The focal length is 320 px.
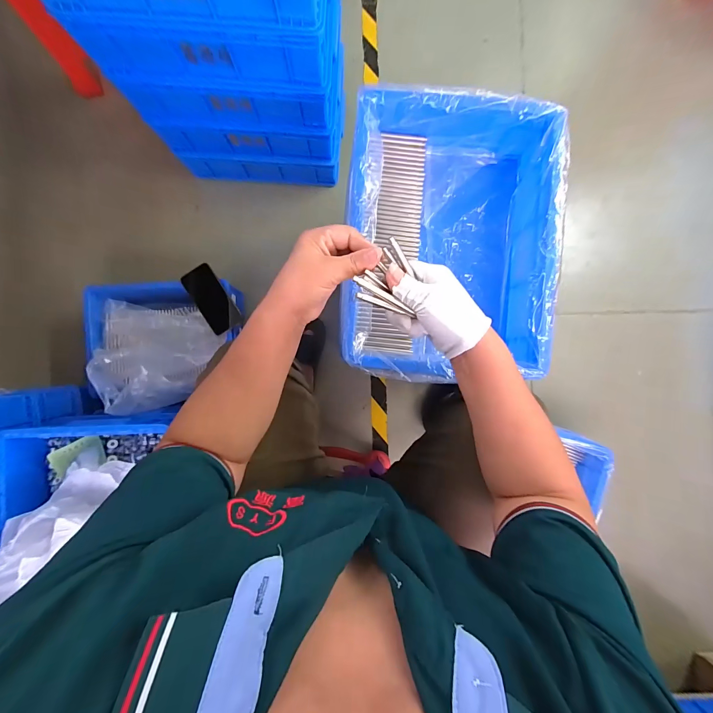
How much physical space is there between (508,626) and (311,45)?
0.738m

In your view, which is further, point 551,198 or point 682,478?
point 682,478

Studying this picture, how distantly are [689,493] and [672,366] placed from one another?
0.377 m

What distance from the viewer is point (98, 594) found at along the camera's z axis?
6.63 inches

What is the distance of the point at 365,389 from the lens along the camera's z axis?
87.4 cm

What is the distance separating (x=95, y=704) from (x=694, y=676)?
4.720ft

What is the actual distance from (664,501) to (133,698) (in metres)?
1.354

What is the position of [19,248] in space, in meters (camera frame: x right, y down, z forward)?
(-0.965, -0.311, 0.912)

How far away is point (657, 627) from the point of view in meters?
0.910

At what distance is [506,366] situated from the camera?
1.063 feet

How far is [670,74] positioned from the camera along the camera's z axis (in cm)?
94.8

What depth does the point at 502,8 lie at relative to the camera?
839 mm

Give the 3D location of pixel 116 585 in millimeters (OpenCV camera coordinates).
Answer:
(-132, 126, 175)

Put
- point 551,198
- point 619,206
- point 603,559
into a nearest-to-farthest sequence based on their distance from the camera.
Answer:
point 603,559 → point 551,198 → point 619,206

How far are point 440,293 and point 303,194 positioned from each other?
74.8 cm

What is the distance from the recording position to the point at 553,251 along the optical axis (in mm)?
462

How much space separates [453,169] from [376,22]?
0.671 m

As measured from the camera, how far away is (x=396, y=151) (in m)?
0.519

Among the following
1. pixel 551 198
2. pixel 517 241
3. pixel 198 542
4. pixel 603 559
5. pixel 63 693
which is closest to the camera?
pixel 63 693

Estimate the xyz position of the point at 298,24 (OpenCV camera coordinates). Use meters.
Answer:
(-0.085, -0.484, 0.465)

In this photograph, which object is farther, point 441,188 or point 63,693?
point 441,188

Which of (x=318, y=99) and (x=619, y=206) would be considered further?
(x=619, y=206)

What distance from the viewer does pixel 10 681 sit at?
134mm
